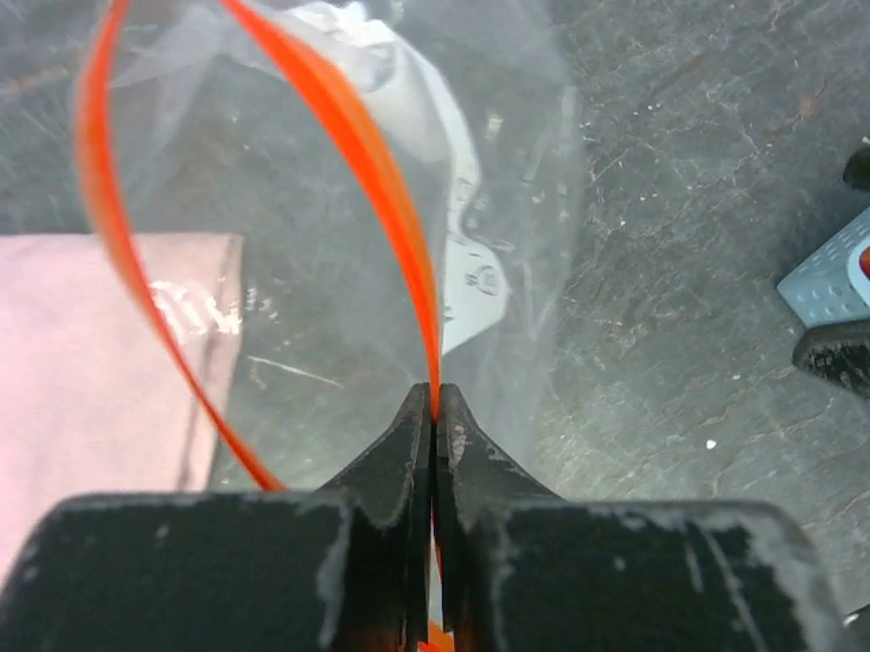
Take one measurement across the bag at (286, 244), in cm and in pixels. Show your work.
Real size ≈ 33.0 cm
Opposite edges: (106, 244), (571, 244)
Size in the image = 571 - 106 = 465 px
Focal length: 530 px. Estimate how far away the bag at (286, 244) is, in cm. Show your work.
Depth = focal length * real size / size in the image = 530 * 33.0 / 465 = 37.6 cm
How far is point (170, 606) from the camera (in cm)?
3.0
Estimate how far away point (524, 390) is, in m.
0.39
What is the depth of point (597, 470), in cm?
38.2
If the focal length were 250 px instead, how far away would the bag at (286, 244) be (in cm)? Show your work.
Depth = focal length * real size / size in the image = 250 * 33.0 / 465 = 17.7 cm
